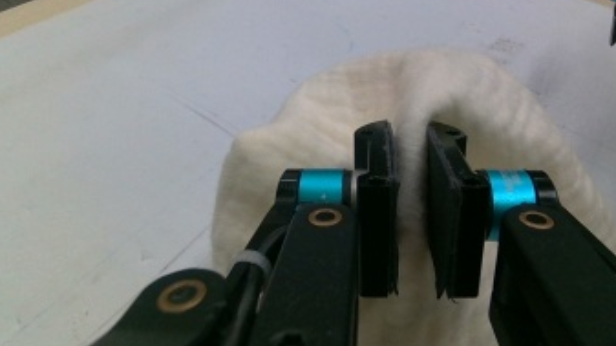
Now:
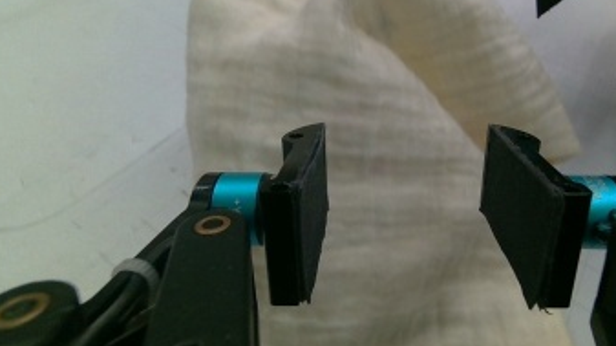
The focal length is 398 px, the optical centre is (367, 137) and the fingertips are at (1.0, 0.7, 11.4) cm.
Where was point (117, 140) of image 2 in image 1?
[125, 257]
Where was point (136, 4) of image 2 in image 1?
[140, 75]
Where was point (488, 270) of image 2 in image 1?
out of view
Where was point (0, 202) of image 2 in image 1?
out of view
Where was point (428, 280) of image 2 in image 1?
out of view
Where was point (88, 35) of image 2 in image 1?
[89, 117]
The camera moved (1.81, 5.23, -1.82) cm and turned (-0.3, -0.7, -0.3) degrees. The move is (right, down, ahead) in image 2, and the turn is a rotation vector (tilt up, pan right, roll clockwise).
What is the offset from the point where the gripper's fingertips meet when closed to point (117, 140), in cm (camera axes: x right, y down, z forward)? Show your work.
Match in image 1: (125, 257)
Lens distortion: small
With the camera's turn undone = (125, 257) rotated by (0.3, 0.7, 0.3) degrees = (131, 253)
Disparity in y = 253 - 140 = 113 px
Pixels from centre = 253 - 137 = 116 px
Depth = (focal length × move down - pixels from centre × move ahead) / disparity = (398 × 5.23 - 116 × (-1.82)) / 113 = (2081.54 - (-211.12)) / 113 = 2292.66 / 113 = 20.3 cm
Right of the camera ≈ -12.9 cm
Down from the camera ≈ 0.1 cm
From the fingertips = (right, down, depth) - fingertips = (-12.9, 0.1, 20.3) - (1.0, 0.7, 11.4) = (-13.9, -0.6, 8.9) cm
Between the fingers? no
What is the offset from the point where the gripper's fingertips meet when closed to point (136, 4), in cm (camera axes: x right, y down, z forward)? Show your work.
Match in image 1: (140, 75)
Lens distortion: small
With the camera's turn undone = (140, 75) rotated by (0.3, 0.7, 0.3) degrees = (147, 72)
Disparity in y = 72 - 4 = 68 px
Pixels from centre = 72 - 137 = -65 px
Depth = (focal length × move down - pixels from centre × move ahead) / disparity = (398 × 5.23 - (-65) × (-1.82)) / 68 = (2081.54 - 118.3) / 68 = 1963.24 / 68 = 28.9 cm
Right of the camera ≈ -17.0 cm
Down from the camera ≈ -9.7 cm
From the fingertips = (right, down, depth) - fingertips = (-17.0, -9.7, 28.9) - (1.0, 0.7, 11.4) = (-18.0, -10.4, 17.5) cm
Between the fingers? no
